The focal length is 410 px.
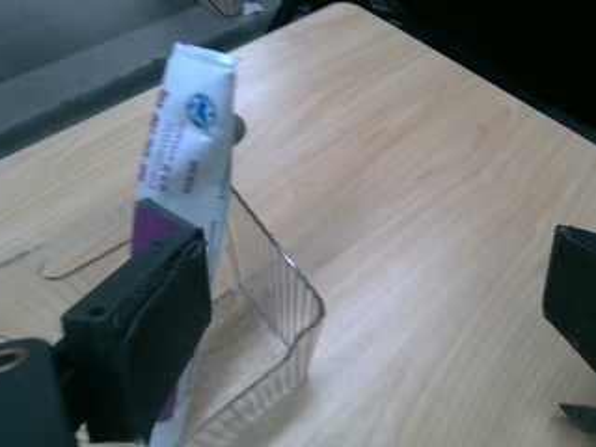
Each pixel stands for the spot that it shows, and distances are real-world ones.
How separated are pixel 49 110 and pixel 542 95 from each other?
1.470 meters

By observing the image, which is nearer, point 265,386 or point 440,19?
point 265,386

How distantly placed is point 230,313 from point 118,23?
1.594 meters

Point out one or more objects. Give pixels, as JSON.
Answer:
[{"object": "clear plastic holder", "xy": [259, 308]}]

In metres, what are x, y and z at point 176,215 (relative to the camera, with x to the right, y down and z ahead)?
(-0.049, -0.003, 0.171)

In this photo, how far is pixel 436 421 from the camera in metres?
0.230

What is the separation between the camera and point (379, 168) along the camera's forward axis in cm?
33.7

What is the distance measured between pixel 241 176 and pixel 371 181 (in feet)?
0.350

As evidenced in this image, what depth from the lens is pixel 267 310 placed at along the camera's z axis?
0.827ft

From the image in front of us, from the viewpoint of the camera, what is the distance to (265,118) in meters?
0.372

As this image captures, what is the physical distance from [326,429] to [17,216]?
26.5 centimetres

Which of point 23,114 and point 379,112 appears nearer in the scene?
point 379,112

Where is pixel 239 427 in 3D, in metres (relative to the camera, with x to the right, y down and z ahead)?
(-0.029, 0.102, 0.204)

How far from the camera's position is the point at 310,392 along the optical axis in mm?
242

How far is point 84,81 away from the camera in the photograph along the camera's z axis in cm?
134.3

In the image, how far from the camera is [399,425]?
0.754 ft

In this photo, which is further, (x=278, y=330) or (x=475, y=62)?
(x=475, y=62)

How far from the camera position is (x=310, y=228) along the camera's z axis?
30.5 centimetres
